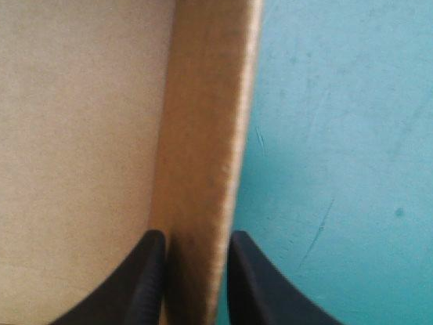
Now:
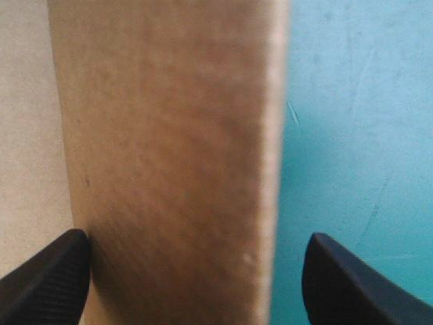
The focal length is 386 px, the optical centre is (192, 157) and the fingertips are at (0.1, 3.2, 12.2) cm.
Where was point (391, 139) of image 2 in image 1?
[337, 166]
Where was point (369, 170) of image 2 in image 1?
[317, 190]
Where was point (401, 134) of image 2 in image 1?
[345, 162]
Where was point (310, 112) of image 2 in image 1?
[274, 137]
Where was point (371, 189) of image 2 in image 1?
[319, 207]
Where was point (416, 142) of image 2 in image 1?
[358, 170]
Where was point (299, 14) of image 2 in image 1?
[271, 56]
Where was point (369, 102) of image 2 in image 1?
[322, 133]
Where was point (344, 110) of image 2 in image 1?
[301, 137]
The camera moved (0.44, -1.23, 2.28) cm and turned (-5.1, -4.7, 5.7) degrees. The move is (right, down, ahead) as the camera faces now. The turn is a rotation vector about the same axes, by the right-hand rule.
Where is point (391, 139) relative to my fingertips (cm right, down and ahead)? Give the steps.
In image 1: (337, 166)
Lens distortion: small
Corrected for the turn = (337, 166) rotated by (5.1, 4.7, -5.7) degrees = (373, 115)
Shift in y = 115 - 139 = -24 px
Pixels from centre = 115 - 157 = -42 px
Depth = (focal length · move down - pixels from centre · move ahead) / shift = (386 · (-1.23) - (-42) · 2.28) / (-24) = (-474.78 - (-95.76)) / (-24) = -379.02 / (-24) = 15.8 cm
Right of the camera = (x - centre x) · depth / focal length = (391 - 192) · 15.8 / 386 = 8.1 cm
Down from the camera = (y - centre y) · depth / focal length = (139 - 157) · 15.8 / 386 = -0.7 cm
Offset = (right, down, depth) - fingertips = (8.1, -0.7, 15.8) - (0.1, 3.2, 12.2) = (8.0, -3.9, 3.6) cm
Between the fingers? no
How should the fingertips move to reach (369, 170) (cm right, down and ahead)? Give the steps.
In image 1: (317, 190)
Lens distortion: small
Corrected for the turn = (317, 190) rotated by (5.1, 4.7, -5.7) degrees = (354, 142)
Shift in y = 142 - 170 = -28 px
Pixels from centre = 142 - 157 = -15 px
Depth = (focal length · move down - pixels from centre · move ahead) / shift = (386 · (-1.23) - (-15) · 2.28) / (-28) = (-474.78 - (-34.2)) / (-28) = -440.58 / (-28) = 15.7 cm
Right of the camera = (x - centre x) · depth / focal length = (369 - 192) · 15.7 / 386 = 7.2 cm
Down from the camera = (y - centre y) · depth / focal length = (170 - 157) · 15.7 / 386 = 0.5 cm
Offset = (right, down, depth) - fingertips = (7.2, 0.5, 15.7) - (0.1, 3.2, 12.2) = (7.1, -2.7, 3.5) cm
Between the fingers? no
